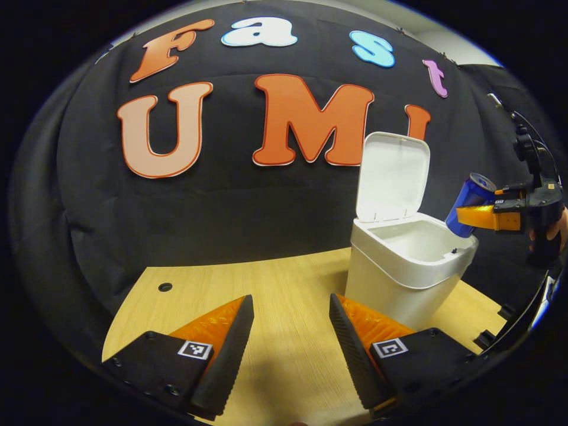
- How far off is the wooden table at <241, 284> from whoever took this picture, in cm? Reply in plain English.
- In camera coordinates, the wooden table at <241, 284> has a depth of 54.8 cm.
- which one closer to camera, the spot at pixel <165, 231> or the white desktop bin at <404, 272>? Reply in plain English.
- Between the spot at pixel <165, 231> and the white desktop bin at <404, 272>, the one more in the foreground is the white desktop bin at <404, 272>.
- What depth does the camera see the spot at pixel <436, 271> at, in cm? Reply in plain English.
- Along the camera's viewing axis, the spot at pixel <436, 271> is 18.3 cm out.
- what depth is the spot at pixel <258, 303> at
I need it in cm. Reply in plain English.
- The distance from the camera to the spot at pixel <258, 303> is 47.3 cm.
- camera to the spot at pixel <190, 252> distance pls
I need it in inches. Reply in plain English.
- The depth of the spot at pixel <190, 252> is 21.9 in.
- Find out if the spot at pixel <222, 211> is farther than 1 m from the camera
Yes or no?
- no
